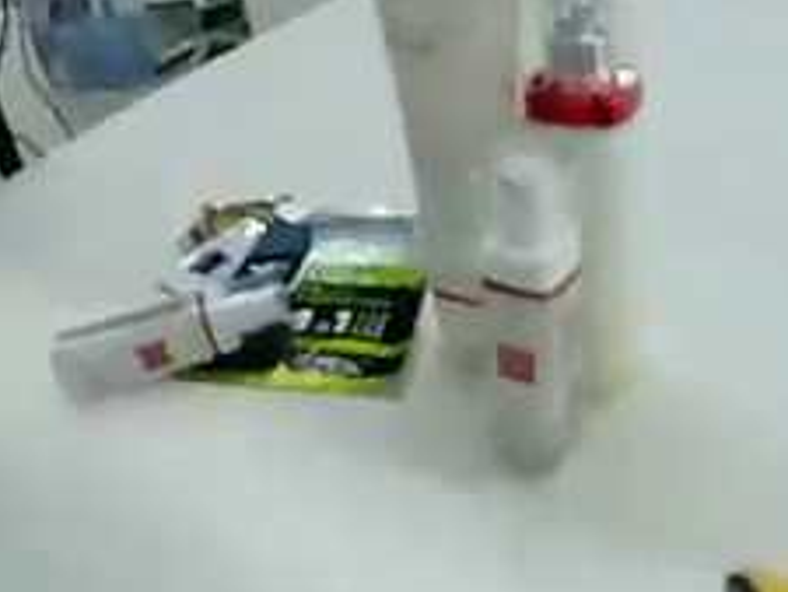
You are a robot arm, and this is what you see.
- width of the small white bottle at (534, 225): 3 cm.
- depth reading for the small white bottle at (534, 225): 21 cm.
